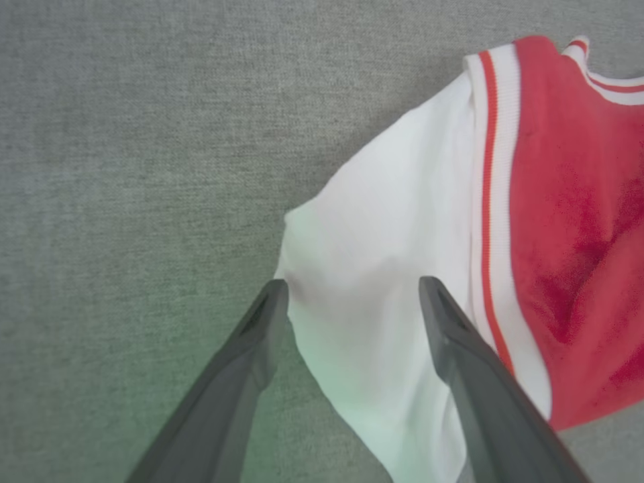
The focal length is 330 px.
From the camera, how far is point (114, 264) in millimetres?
136

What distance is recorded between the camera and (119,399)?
0.426 feet

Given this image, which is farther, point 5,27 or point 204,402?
point 5,27

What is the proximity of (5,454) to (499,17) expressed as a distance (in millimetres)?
312

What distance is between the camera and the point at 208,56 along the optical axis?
153mm

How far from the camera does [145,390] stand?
0.430ft

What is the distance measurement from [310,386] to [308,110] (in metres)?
0.122

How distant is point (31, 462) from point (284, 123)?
6.39 inches

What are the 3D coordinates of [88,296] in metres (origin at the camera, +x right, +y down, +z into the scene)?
(-0.088, 0.021, 0.133)

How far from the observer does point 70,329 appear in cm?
13.1

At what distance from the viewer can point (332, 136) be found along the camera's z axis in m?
0.153

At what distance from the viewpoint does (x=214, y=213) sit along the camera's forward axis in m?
0.142

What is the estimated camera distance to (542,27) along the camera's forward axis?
17.8cm

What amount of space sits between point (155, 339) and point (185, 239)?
40mm

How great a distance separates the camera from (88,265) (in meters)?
0.135

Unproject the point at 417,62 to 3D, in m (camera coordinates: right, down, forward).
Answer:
(0.050, -0.095, 0.167)

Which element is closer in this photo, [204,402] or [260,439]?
[204,402]

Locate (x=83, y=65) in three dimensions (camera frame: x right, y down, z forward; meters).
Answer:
(-0.103, -0.076, 0.147)

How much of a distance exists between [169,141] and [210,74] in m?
0.037

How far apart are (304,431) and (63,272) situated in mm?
111
